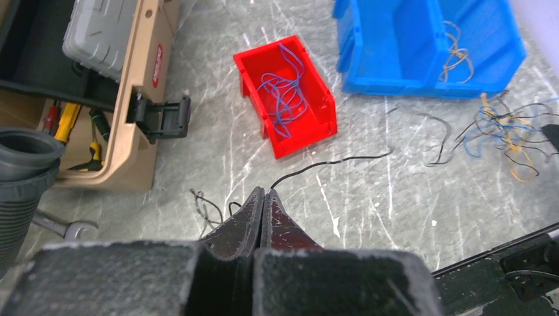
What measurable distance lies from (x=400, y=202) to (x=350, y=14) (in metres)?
0.343

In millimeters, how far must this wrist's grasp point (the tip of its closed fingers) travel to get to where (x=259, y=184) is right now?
340

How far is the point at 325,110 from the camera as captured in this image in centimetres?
48.8

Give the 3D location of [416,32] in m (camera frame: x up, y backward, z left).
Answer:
(0.240, -0.531, -0.259)

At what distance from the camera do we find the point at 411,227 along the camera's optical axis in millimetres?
491

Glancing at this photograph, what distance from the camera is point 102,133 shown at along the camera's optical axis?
468 millimetres

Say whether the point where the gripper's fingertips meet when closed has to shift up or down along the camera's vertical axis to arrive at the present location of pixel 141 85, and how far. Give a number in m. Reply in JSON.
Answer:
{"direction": "up", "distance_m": 0.105}

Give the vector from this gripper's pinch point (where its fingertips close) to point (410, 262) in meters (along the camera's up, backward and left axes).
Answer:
(0.005, 0.116, -0.021)

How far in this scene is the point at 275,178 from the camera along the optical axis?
1.616 feet

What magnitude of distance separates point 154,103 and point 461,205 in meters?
0.537

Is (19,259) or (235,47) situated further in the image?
(235,47)

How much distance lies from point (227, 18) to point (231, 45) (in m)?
0.068

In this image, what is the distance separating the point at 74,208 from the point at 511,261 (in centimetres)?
72.9

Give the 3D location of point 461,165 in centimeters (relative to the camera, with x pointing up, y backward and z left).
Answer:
(-1.1, -53.5, -34.6)

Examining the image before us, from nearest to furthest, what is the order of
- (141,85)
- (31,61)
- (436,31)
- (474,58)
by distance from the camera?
1. (141,85)
2. (31,61)
3. (436,31)
4. (474,58)

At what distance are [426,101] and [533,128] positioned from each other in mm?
232

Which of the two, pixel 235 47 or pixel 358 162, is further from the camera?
pixel 235 47

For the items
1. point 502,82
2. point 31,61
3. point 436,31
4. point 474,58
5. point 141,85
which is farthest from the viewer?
point 474,58

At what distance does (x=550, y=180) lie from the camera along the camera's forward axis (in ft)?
1.787

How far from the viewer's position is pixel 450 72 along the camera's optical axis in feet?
1.932

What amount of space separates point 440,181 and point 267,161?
31.9 cm

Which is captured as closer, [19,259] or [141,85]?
[141,85]

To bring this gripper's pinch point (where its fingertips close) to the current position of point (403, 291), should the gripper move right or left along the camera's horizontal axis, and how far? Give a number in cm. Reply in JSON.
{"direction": "right", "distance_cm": 2.0}

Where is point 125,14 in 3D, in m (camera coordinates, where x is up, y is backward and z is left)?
(0.219, -0.423, 0.230)

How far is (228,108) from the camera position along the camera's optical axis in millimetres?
523

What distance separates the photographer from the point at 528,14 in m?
0.674

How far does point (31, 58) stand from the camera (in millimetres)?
404
